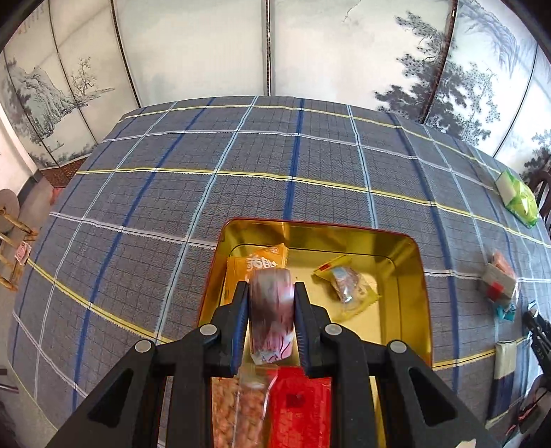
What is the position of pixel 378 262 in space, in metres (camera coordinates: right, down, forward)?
(0.109, 0.040, 0.209)

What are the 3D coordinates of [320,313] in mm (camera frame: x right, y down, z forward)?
(19, 38, 86)

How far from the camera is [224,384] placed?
4.95 inches

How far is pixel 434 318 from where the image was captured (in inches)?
6.74

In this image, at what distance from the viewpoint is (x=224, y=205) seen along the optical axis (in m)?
0.252

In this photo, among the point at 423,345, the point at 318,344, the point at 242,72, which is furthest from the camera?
the point at 242,72

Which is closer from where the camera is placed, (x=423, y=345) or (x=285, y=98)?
(x=423, y=345)

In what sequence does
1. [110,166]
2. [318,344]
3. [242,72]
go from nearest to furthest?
[318,344]
[110,166]
[242,72]

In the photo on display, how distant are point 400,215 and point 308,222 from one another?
15.2 cm

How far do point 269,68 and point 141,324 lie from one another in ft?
2.165

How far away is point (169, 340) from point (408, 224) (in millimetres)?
298

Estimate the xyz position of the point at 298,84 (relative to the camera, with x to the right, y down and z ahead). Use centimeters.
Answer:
(6.9, -41.5, 55.0)

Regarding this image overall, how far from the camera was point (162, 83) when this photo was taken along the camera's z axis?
21.69 inches

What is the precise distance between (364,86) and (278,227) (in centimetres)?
57.5

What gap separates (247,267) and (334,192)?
0.155 meters

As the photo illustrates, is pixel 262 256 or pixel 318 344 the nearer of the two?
pixel 318 344

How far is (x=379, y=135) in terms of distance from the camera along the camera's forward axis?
0.357m

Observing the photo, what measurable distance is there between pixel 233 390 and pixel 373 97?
2.353 ft

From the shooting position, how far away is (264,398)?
0.408 feet

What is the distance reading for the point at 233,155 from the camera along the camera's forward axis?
308 mm

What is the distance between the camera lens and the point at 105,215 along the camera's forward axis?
24.7 centimetres

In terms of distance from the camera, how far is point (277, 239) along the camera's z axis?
202 millimetres

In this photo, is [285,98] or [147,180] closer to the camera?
[147,180]
